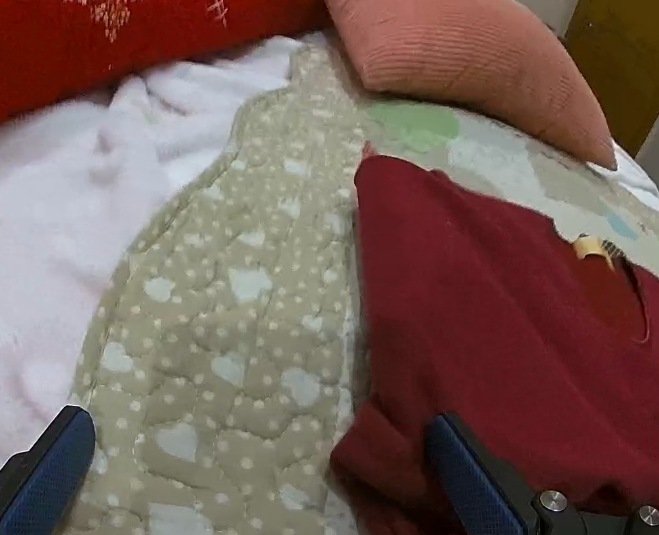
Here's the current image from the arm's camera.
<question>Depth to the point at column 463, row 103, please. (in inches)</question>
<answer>The depth is 15.5 inches.</answer>
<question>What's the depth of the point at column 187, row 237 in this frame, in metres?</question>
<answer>0.160 metres from the camera.</answer>
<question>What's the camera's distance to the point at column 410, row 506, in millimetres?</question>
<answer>Somewhere near 102 millimetres.</answer>
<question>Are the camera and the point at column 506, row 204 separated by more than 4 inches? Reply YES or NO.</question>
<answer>YES</answer>
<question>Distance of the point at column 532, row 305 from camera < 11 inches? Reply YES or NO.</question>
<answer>YES</answer>
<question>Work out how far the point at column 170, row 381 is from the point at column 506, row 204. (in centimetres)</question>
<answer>Roughly 23.3 centimetres in a straight line.</answer>
